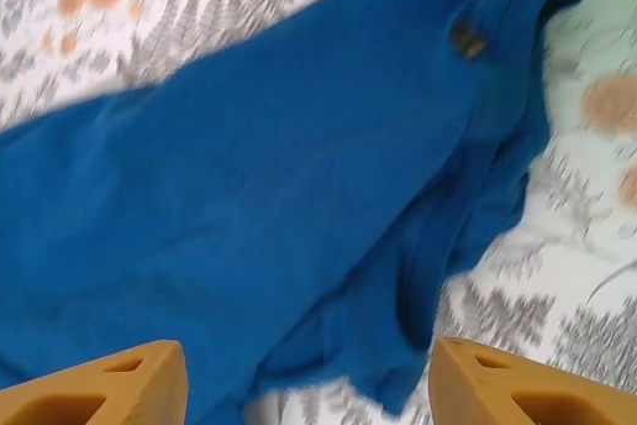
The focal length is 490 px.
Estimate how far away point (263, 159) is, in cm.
26.2
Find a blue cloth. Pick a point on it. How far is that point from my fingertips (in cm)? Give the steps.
Where the fingertips would meet: at (308, 364), depth ≈ 9.4 cm
Blue cloth: at (269, 209), depth ≈ 24.7 cm
Ahead = object depth - fingertip depth = 24.7 - 9.4 = 15.3 cm
Right of the fingertips ≈ -1.8 cm
Down from the fingertips ≈ -2.3 cm
Straight-line distance = √(ahead² + right² + down²) = √(15.3² + (-1.8)² + (-2.3)²) = 15.6 cm
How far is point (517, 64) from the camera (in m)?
0.21
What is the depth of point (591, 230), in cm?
21.7
